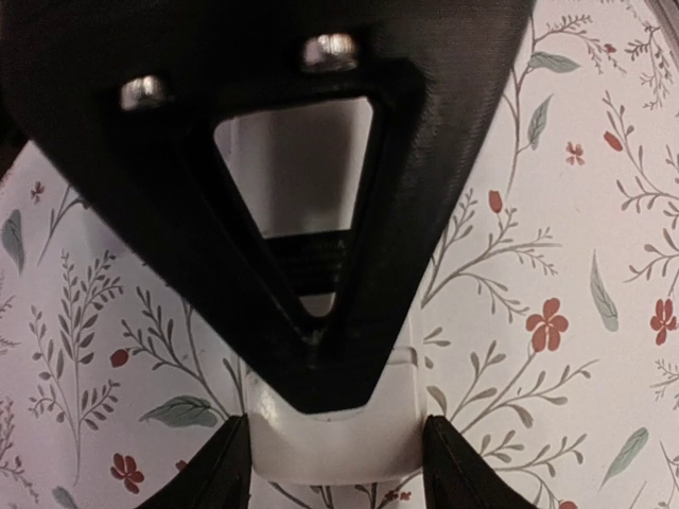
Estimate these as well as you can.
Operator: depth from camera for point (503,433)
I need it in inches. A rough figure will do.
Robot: about 4 inches
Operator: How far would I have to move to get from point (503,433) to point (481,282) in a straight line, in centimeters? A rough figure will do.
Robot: about 5 centimeters
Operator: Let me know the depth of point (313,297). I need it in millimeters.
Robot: about 98 millimeters
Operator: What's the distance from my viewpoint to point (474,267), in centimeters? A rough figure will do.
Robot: about 12 centimeters
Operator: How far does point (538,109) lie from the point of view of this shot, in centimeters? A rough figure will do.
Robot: about 12 centimeters
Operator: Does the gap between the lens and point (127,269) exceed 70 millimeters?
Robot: yes
